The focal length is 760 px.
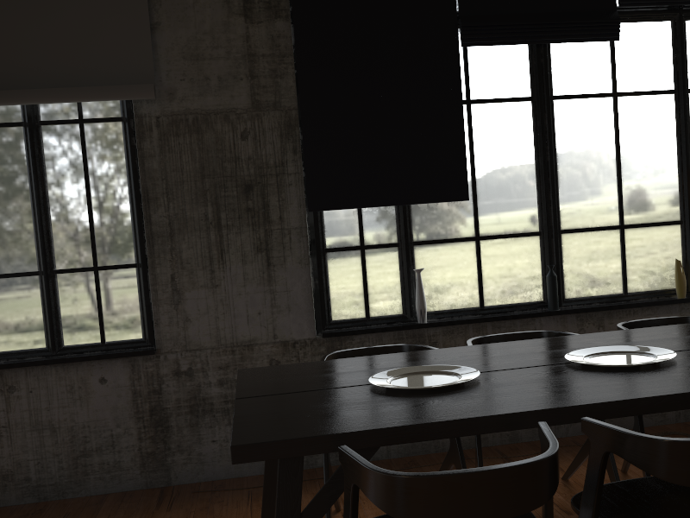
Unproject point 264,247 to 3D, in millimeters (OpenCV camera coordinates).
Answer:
(-580, -83, 5547)

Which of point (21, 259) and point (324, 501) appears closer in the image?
point (324, 501)

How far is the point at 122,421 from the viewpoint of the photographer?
5.46 m

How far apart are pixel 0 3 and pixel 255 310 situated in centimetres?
267

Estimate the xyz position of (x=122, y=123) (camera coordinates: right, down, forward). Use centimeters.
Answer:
(-157, -95, 551)

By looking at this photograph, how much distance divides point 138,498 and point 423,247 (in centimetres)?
272

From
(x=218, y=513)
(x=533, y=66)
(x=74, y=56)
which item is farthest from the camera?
(x=533, y=66)

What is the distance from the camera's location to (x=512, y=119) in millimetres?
5847

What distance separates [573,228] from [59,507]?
4.26m

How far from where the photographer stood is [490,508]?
7.55 ft

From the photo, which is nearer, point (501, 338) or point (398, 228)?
point (501, 338)

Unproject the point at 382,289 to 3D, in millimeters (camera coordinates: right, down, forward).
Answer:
(284, 232, 5765)

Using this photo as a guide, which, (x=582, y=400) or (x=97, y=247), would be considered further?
(x=97, y=247)

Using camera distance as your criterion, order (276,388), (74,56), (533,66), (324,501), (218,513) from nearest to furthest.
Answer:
1. (324,501)
2. (276,388)
3. (218,513)
4. (74,56)
5. (533,66)

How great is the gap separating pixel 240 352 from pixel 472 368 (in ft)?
7.63

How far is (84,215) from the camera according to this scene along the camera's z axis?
5.49 m

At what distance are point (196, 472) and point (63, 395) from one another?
1075mm

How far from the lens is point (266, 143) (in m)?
5.53

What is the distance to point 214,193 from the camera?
18.0 feet

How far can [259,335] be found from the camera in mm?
5563

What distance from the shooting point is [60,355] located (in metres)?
5.46

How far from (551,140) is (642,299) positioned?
146 centimetres

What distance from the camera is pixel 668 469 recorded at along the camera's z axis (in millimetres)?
2427
